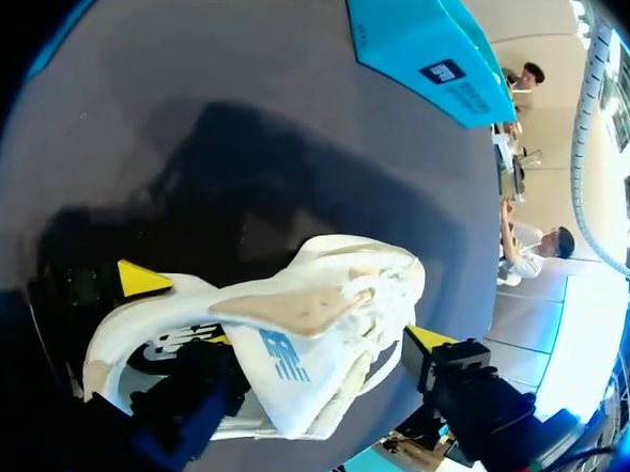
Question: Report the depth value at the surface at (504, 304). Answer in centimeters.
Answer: Maybe 130.8 cm.

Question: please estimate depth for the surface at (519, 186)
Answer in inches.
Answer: 43.1 in, roughly.

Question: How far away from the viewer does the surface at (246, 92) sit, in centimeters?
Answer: 16.4 cm from the camera.

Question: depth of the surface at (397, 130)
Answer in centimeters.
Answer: The depth is 26.4 cm.

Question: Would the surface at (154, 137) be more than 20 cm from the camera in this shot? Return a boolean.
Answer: false

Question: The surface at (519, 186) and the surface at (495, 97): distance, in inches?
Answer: Looks like 56.7 in.

